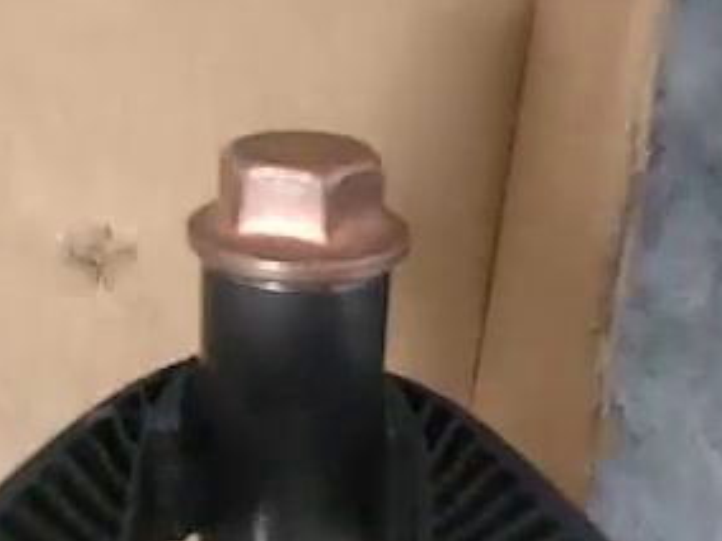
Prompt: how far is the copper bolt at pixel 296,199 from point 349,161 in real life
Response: Approx. 0.6 cm.

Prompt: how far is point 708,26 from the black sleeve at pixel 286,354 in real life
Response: Approx. 9.8 cm.

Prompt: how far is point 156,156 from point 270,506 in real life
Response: Approx. 7.3 cm.

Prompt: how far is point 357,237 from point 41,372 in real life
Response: Approx. 8.3 cm.

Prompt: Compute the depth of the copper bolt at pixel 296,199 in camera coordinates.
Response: Approx. 10.3 cm.

